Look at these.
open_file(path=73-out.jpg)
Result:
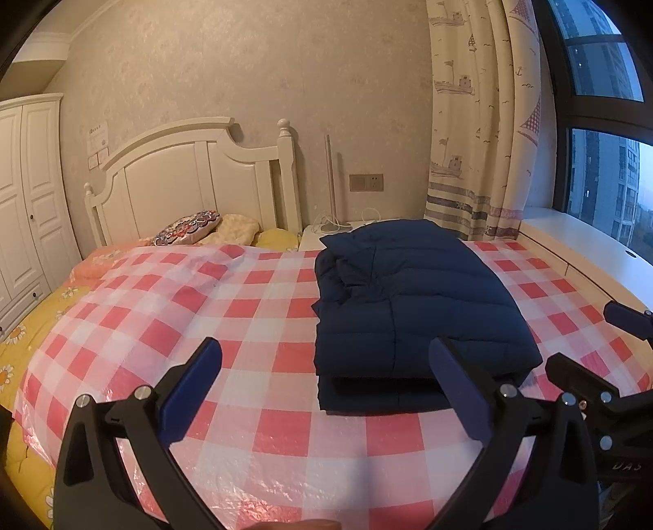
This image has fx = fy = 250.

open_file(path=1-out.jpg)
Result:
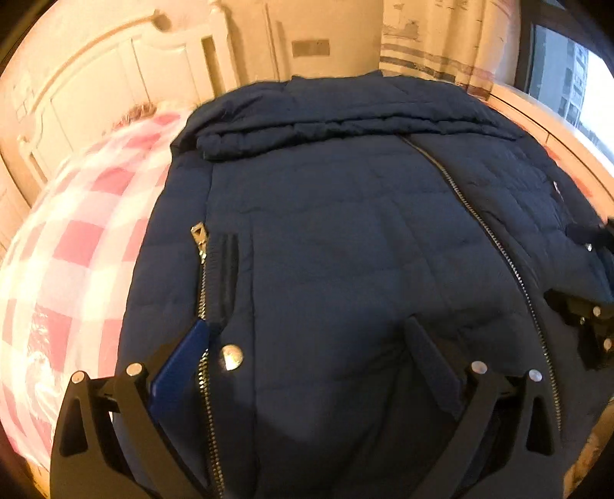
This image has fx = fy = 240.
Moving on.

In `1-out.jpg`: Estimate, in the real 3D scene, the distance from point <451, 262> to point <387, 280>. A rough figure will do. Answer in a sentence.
Point <451, 262> and point <387, 280> sit about 42 millimeters from each other.

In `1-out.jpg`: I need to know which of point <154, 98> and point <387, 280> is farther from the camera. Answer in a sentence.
Given point <154, 98> and point <387, 280>, the farther one from the lens is point <154, 98>.

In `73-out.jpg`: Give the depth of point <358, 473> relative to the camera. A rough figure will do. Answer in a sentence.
The photo places point <358, 473> at a depth of 173 millimeters.

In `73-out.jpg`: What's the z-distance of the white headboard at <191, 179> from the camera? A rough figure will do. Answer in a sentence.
The white headboard at <191, 179> has a depth from the camera of 1152 millimeters.

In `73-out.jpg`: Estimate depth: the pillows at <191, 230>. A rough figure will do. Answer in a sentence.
Relative to the camera, the pillows at <191, 230> sit at a depth of 940 millimeters.

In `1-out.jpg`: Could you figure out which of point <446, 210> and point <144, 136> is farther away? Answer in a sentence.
Between point <446, 210> and point <144, 136>, the one lying at greater depth is point <144, 136>.

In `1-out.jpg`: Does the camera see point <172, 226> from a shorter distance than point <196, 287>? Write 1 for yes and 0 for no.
0

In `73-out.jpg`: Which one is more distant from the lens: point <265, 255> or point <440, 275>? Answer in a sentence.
As for point <265, 255> and point <440, 275>, the farther away is point <265, 255>.

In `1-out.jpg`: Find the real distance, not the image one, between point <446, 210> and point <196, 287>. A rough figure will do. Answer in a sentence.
Between point <446, 210> and point <196, 287>, the distance is 170 millimeters.

